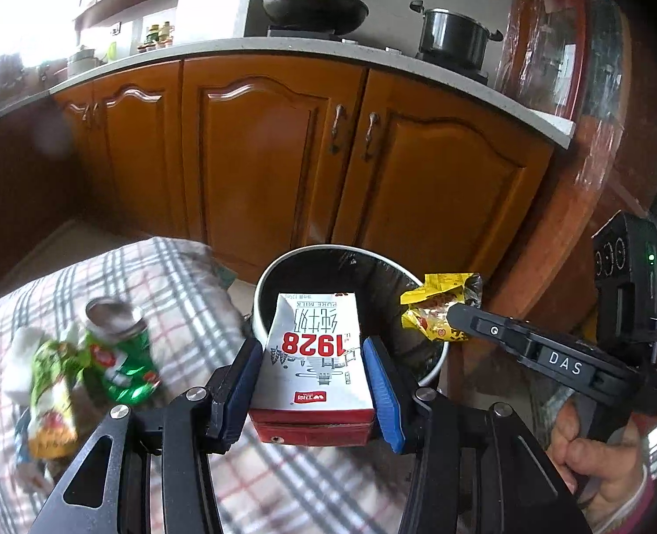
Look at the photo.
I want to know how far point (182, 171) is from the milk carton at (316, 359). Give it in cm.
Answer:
~76.7 centimetres
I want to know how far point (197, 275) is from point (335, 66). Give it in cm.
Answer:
~47.8 centimetres
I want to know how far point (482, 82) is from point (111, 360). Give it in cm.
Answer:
~91.8 centimetres
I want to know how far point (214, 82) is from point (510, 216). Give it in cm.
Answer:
~77.8 centimetres
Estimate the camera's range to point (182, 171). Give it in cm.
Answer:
~67.3 centimetres
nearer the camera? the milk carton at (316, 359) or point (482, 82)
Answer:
The milk carton at (316, 359)
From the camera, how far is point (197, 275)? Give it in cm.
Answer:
~28.2 centimetres
